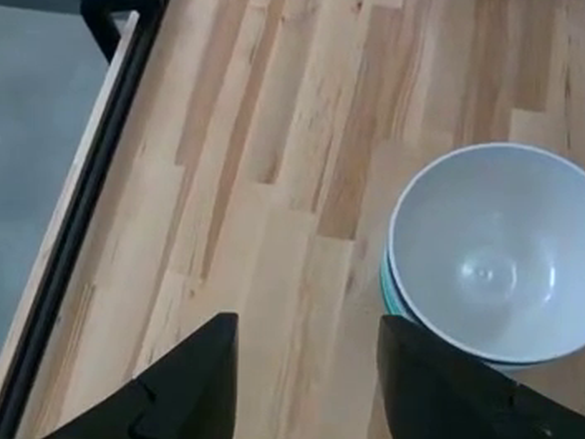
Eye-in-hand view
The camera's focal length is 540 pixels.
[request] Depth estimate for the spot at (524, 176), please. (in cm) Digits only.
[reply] 38.2
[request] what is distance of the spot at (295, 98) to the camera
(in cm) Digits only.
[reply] 59.9
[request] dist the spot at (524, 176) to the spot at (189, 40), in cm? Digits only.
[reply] 42.4
